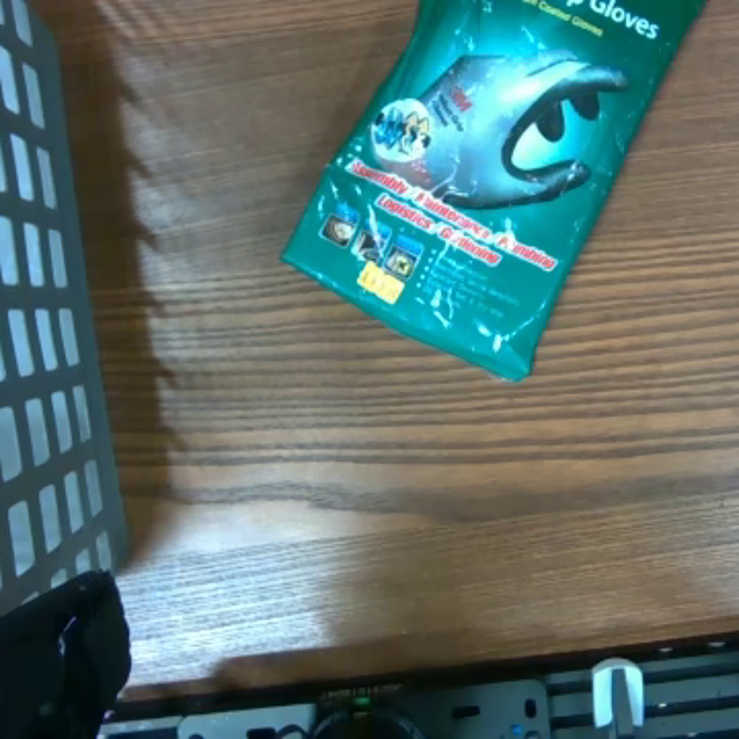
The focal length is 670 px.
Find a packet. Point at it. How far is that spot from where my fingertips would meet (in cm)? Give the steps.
Where the fingertips would meet: pixel (441, 607), depth ~ 9.5 cm
Packet: pixel (450, 216), depth ~ 33.5 cm
Ahead = object depth - fingertip depth = 33.5 - 9.5 = 24.0 cm
Right of the fingertips ~ 0.2 cm
Down from the fingertips ~ -11.2 cm
Distance = sqrt(ahead**2 + right**2 + down**2) = sqrt(24.0**2 + 0.2**2 + (-11.2)**2) = 26.5 cm
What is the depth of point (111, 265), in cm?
35.2
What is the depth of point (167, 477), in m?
0.36
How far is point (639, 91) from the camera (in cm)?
33.7
